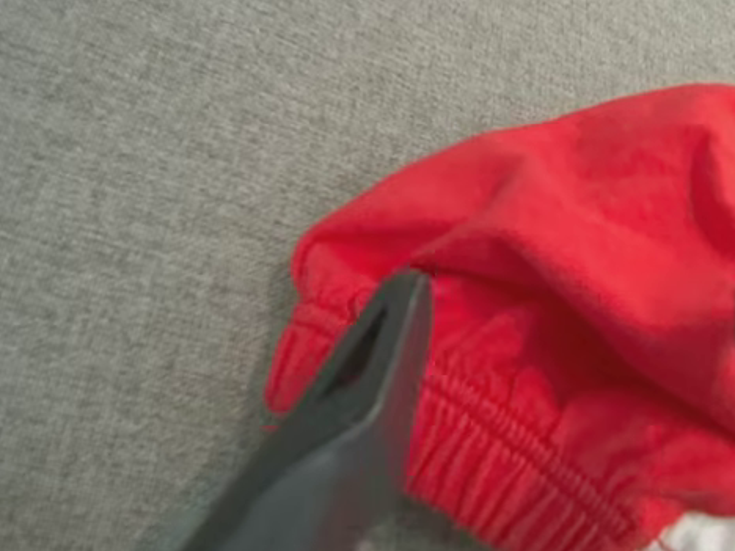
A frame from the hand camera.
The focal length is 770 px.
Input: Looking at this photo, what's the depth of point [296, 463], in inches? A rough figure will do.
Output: ~3in.
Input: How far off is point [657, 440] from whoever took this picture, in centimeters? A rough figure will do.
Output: ~12cm.
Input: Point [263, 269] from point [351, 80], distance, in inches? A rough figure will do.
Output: ~2in.
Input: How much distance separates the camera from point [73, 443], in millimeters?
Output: ~119mm.
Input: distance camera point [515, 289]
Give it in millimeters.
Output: ~128mm.
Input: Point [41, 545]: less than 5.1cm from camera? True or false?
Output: False.
